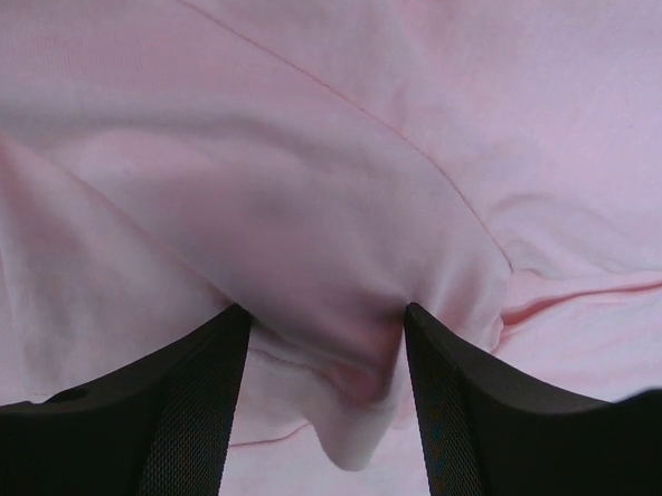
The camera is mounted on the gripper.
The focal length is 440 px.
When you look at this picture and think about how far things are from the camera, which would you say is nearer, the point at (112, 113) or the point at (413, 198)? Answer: The point at (112, 113).
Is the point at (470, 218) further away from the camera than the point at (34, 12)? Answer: Yes.
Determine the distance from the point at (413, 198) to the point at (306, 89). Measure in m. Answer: 0.047 m.
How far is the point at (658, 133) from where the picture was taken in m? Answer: 0.156 m.
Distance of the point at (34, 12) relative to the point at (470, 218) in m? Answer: 0.134 m.
